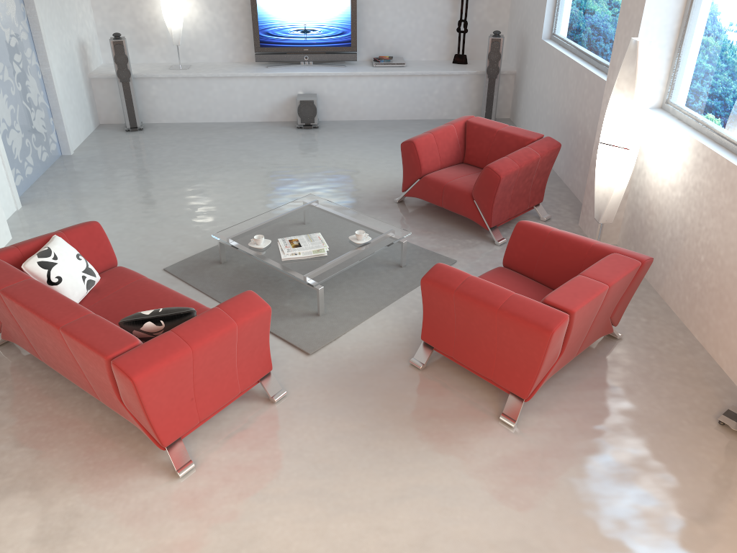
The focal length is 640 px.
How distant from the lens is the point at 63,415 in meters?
3.71

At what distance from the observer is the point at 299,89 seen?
8383 mm

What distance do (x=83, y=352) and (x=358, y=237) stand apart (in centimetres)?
233

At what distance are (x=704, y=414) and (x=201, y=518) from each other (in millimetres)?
2891

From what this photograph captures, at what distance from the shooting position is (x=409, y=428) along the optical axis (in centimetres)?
364

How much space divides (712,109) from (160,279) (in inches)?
166

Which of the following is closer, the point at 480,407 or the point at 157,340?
the point at 157,340

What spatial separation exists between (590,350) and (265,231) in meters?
2.60

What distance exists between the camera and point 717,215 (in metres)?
4.13

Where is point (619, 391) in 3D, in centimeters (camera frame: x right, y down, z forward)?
(154, 71, 393)

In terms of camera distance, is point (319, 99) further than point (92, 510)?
Yes

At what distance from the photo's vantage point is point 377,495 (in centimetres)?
324

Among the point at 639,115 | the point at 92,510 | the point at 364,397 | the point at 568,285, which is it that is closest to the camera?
the point at 92,510

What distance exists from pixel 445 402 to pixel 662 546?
4.42 feet

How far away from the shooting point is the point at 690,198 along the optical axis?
442 centimetres

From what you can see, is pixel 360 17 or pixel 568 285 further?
pixel 360 17

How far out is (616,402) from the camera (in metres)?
3.84

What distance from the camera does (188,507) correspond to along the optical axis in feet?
10.4

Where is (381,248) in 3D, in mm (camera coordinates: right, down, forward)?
(102, -218, 4889)

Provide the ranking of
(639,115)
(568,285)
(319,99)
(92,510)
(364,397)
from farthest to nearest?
(319,99) > (639,115) > (364,397) > (568,285) > (92,510)

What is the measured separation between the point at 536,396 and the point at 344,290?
66.7 inches

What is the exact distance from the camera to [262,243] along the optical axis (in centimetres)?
490

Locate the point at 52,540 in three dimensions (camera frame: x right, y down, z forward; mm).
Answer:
(-1482, 1239, 2997)
